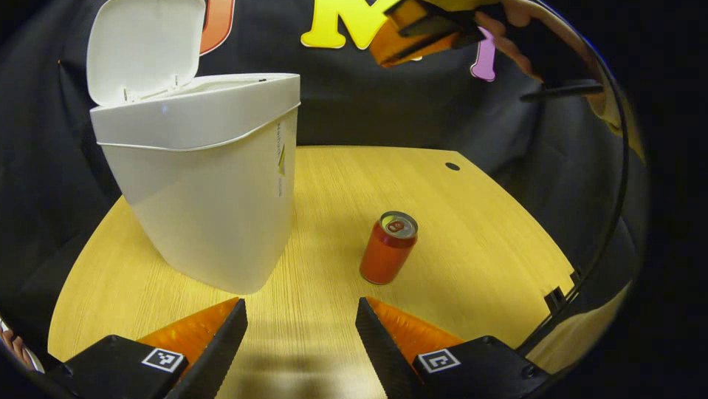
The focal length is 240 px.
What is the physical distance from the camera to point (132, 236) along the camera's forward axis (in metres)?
0.284

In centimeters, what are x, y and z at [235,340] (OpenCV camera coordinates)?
(-6.2, 9.0, 9.7)

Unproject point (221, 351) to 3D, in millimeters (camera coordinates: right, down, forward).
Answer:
(-58, 81, 75)

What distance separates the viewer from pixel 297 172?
542mm

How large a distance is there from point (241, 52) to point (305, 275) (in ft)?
1.818

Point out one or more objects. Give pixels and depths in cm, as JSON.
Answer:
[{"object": "bin", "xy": [207, 181], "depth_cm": 15.6}, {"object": "tabletop", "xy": [486, 261], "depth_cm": 41.3}, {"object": "pop can", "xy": [388, 248], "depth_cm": 28.1}]

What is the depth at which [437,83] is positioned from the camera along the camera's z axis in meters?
0.587

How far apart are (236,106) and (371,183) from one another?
0.439m

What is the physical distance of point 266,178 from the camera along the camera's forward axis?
0.223 m

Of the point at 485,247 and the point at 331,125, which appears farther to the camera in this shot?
the point at 331,125

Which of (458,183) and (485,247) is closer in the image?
(485,247)

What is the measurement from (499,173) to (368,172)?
0.602m

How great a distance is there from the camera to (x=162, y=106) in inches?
4.26

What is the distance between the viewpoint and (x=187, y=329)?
0.256 ft

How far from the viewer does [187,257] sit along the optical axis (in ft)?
0.754

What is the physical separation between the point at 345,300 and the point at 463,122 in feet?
2.387

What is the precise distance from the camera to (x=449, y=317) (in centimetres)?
29.8

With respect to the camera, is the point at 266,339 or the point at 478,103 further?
the point at 478,103
